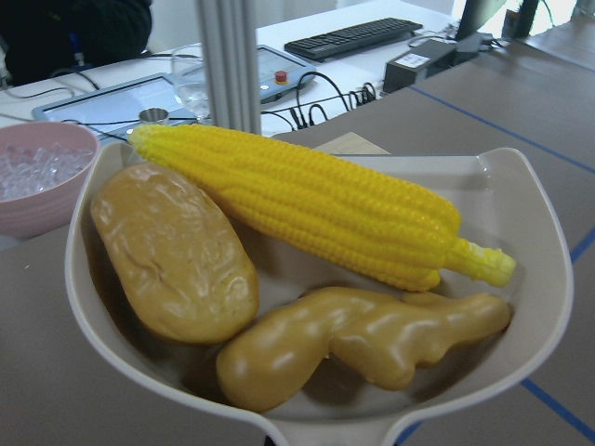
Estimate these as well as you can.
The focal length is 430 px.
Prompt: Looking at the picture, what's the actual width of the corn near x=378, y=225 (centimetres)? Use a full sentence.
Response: To grasp the corn near x=378, y=225, the gripper must open about 4.4 centimetres.

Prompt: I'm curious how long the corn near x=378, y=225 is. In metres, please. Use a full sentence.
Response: The longest side of the corn near x=378, y=225 is approximately 0.198 metres.

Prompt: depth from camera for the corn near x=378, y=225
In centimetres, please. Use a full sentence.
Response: The camera sees the corn near x=378, y=225 at a depth of 18.3 centimetres.

